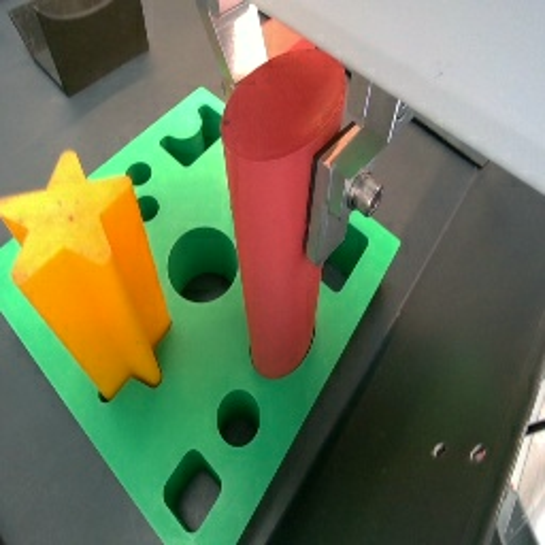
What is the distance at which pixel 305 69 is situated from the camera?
127 millimetres

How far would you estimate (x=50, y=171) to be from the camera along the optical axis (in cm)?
34.7

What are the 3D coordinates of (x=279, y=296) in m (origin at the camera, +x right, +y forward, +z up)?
(0.006, 0.150, -0.007)

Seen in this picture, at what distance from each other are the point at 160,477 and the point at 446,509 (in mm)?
145

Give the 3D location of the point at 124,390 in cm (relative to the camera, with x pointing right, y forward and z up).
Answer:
(-8.9, 20.8, -5.4)

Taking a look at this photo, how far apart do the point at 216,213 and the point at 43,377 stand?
0.17 m

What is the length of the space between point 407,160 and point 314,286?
0.28 metres

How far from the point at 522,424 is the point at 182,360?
0.584 ft

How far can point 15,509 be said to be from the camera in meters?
0.22

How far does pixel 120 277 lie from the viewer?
14.1 centimetres

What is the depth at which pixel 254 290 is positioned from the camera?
15.4 centimetres

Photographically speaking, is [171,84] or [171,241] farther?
[171,84]

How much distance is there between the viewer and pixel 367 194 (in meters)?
0.11

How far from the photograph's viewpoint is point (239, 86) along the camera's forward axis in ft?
0.40

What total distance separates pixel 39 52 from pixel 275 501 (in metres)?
0.48

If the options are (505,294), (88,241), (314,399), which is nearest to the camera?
(88,241)

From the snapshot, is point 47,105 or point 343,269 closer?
point 343,269

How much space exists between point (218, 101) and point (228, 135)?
0.785ft

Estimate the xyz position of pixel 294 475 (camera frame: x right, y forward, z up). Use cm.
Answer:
(2.1, 23.8, -10.8)

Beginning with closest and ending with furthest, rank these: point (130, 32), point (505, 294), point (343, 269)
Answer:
1. point (505, 294)
2. point (343, 269)
3. point (130, 32)

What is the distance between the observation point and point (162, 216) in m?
0.27

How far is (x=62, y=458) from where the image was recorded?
23.5 cm

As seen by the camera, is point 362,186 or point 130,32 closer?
point 362,186
